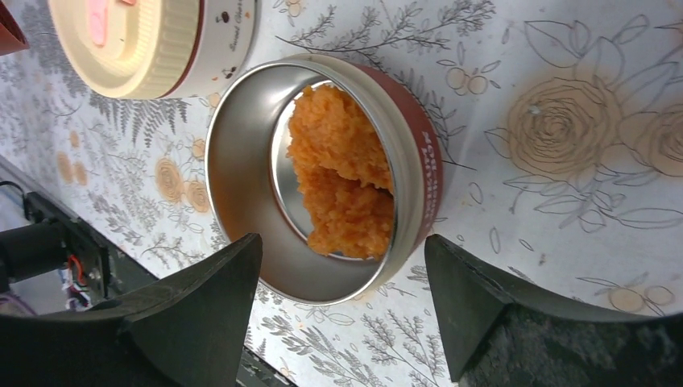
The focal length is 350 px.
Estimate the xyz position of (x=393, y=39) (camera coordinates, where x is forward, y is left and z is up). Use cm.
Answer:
(17.1, -2.4, 7.8)

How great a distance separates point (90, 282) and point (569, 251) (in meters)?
0.503

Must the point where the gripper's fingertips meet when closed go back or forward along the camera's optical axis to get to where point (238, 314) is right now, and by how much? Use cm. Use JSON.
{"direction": "back", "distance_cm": 3.4}

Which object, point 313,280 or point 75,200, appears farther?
point 75,200

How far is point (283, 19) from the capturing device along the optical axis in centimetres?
20.2

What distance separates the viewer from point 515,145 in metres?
0.153

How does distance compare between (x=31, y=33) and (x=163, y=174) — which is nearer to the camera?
(x=163, y=174)

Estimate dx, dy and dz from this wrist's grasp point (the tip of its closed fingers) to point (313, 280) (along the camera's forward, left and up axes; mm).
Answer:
(29, 15, -24)

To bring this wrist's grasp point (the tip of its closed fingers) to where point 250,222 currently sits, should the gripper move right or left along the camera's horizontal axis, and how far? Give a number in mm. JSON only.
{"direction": "left", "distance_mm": 54}

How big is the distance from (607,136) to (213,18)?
0.193m

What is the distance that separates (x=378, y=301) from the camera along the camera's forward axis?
0.697 ft

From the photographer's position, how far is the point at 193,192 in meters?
0.286

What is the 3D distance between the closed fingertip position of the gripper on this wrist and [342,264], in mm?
42

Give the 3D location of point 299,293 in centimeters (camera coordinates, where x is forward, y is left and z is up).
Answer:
(16.7, 2.2, -4.6)

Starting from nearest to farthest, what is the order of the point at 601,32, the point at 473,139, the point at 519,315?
1. the point at 519,315
2. the point at 601,32
3. the point at 473,139

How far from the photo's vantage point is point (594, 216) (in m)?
0.143

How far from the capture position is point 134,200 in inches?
13.42

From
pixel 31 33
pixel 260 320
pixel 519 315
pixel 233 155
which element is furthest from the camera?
pixel 31 33

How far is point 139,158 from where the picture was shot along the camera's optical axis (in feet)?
1.049

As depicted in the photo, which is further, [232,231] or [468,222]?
[232,231]

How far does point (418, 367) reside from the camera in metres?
0.208

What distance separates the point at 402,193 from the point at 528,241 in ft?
0.246

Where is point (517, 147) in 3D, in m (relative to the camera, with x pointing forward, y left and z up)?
(0.153, -0.076, 0.022)

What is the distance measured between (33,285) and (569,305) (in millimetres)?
754

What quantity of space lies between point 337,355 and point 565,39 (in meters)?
0.221

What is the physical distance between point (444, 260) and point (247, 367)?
25.1cm

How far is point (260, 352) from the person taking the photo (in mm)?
288
